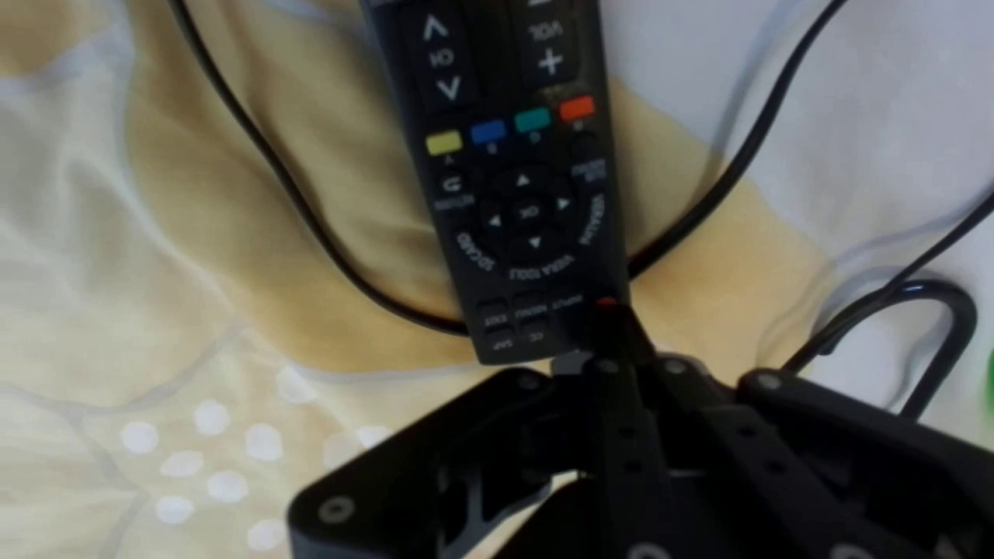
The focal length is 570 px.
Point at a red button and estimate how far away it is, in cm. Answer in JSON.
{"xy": [578, 107], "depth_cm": 13.2}
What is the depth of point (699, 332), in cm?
19.2
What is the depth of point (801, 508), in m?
0.077
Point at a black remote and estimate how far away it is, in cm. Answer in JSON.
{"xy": [495, 60], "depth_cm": 12.4}
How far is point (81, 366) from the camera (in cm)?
16.1
